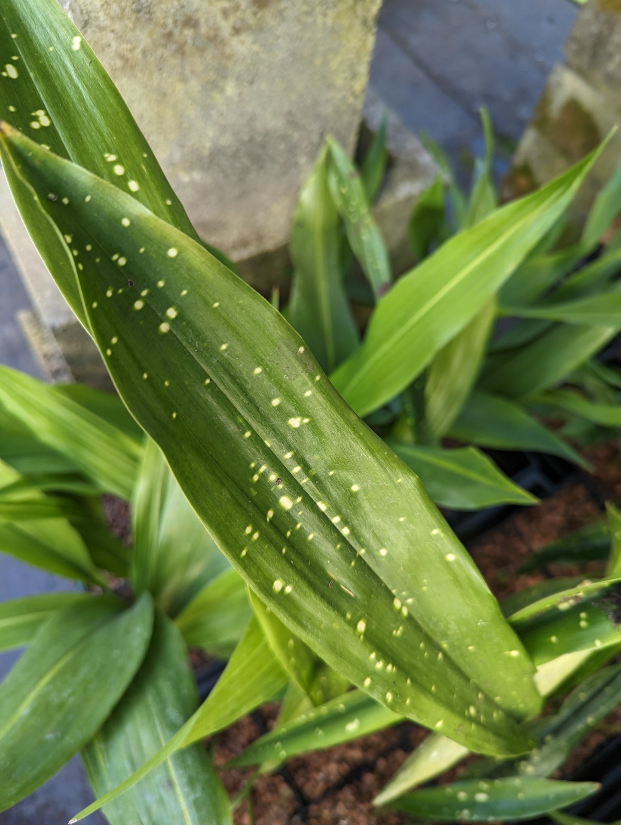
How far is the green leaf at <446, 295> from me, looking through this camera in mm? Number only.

491

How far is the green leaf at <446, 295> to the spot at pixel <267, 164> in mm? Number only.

217

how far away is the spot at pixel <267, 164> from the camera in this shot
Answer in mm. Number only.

606

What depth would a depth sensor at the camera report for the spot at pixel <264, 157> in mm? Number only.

597

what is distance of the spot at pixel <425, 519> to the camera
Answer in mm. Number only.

351

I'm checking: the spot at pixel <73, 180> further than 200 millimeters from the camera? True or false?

true

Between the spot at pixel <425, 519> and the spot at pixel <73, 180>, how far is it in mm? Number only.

224

